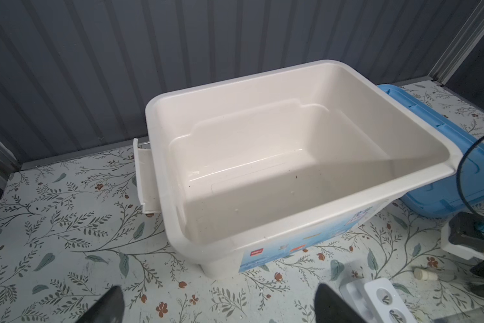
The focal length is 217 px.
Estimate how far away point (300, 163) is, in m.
0.45
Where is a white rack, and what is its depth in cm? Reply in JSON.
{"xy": [400, 313], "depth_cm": 25.6}
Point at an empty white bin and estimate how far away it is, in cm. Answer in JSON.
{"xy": [243, 89], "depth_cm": 34.2}
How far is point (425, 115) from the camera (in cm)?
52.8
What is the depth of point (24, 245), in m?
0.37
